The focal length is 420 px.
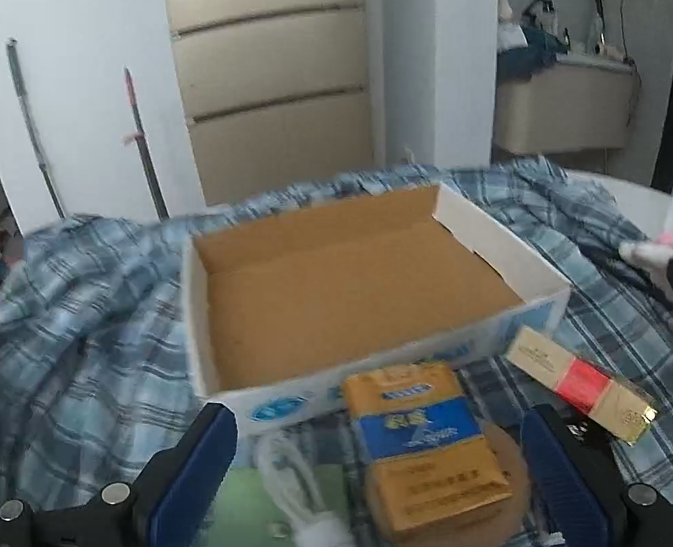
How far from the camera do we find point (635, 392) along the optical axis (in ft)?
0.530

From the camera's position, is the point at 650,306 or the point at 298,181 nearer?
the point at 650,306

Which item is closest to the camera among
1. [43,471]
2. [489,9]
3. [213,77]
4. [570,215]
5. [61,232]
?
[43,471]

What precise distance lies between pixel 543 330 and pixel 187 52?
1.057 metres

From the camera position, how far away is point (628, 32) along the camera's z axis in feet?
4.647

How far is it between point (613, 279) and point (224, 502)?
0.336 m

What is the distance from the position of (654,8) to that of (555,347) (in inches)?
84.01

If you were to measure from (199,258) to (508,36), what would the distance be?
4.522 feet

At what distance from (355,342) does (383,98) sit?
1608 mm

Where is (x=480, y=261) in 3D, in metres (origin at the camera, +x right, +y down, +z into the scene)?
(0.124, -0.011, 0.343)

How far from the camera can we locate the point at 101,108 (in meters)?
1.326

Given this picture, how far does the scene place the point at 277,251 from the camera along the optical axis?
0.368m

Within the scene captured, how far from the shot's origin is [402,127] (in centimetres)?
157.7

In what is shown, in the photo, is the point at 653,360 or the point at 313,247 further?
the point at 313,247

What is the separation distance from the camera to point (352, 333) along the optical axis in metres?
0.286

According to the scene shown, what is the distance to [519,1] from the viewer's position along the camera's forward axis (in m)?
1.475

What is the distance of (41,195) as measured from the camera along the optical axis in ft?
4.608

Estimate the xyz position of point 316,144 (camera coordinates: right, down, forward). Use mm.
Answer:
(-63, -375, 1171)

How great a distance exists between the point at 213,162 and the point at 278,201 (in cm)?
78.1

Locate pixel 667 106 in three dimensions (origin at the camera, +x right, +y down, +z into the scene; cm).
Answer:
(152.8, -82.7, 137.2)

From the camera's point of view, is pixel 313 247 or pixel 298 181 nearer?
pixel 313 247

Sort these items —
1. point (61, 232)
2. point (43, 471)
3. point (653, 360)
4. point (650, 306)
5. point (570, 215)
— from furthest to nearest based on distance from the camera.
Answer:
point (61, 232), point (570, 215), point (650, 306), point (653, 360), point (43, 471)

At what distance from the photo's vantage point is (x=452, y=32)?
1.140 metres
